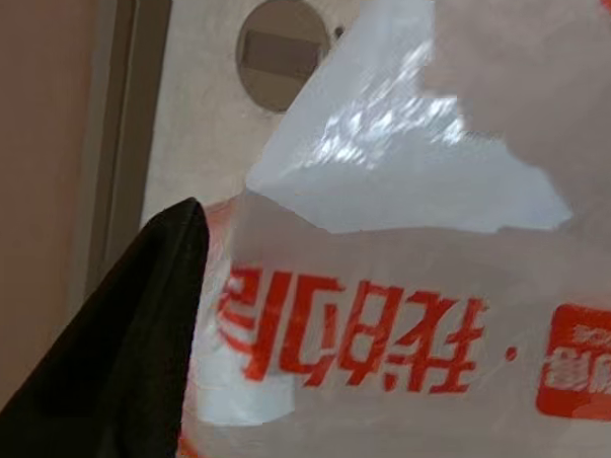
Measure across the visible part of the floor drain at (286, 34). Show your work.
Actual size ≈ 5.9 cm
Opposite edges: (246, 92), (309, 3)
Size in the image = sqrt((309 - 246)^2 + (92 - 3)^2) = 109 px
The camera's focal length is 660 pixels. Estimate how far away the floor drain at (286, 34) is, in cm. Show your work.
Distance from the camera = focal length * actual size / size in the image = 660 * 5.9 / 109 = 35.7 cm
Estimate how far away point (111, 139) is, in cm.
38.3
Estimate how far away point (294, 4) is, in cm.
33.8
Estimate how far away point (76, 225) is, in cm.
38.7
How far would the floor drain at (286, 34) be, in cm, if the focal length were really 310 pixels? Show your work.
Distance from the camera = focal length * actual size / size in the image = 310 * 5.9 / 109 = 16.8 cm
